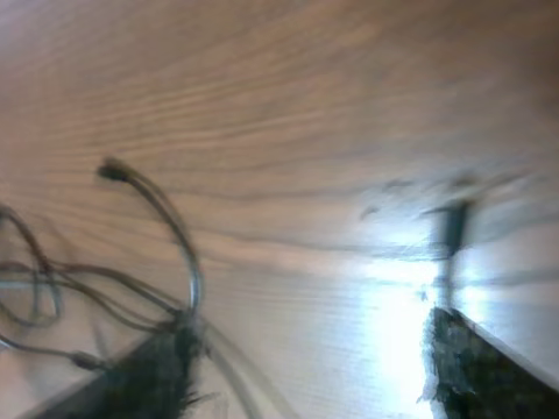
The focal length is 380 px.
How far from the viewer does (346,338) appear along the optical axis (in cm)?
20.8

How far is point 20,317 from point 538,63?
23.38 inches

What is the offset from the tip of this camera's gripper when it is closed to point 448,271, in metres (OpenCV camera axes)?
(0.069, -0.007, 0.068)

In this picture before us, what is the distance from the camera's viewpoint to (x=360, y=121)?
0.165 m

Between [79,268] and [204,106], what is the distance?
237 mm

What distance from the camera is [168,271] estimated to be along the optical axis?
28.4 centimetres

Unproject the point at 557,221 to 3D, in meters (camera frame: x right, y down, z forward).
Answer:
(0.104, 0.005, 0.133)

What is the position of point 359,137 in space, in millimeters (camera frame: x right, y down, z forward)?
(36, -32, 168)

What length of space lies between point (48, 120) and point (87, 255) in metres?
0.118

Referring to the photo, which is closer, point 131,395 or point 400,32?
point 131,395

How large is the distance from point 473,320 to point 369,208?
2.68 inches

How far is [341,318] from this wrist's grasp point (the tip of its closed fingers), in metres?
0.117

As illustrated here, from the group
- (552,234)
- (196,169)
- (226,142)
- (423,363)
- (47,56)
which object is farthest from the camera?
(47,56)

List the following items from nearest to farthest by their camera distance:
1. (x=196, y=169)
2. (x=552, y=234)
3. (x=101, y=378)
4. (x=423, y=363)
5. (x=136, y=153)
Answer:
(x=101, y=378) < (x=552, y=234) < (x=423, y=363) < (x=196, y=169) < (x=136, y=153)

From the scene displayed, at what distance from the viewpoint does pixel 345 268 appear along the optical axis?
0.194m

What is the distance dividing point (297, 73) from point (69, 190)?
24.3cm

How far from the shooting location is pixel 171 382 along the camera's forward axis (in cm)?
9.0

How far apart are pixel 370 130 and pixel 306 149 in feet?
0.113

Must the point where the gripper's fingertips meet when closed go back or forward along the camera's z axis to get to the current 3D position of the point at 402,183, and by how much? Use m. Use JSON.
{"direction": "forward", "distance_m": 0.068}

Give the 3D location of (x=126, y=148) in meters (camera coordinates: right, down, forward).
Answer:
(-0.104, -0.042, 0.265)

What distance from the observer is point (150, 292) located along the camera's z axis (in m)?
0.307

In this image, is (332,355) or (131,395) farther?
(332,355)

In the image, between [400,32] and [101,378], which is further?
[400,32]

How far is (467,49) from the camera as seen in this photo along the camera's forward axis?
0.133 m

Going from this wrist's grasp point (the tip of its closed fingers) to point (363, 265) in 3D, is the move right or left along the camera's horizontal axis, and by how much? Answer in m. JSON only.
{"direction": "right", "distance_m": 0.036}

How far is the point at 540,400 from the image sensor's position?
5.6cm

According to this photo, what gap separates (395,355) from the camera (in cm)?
19.4
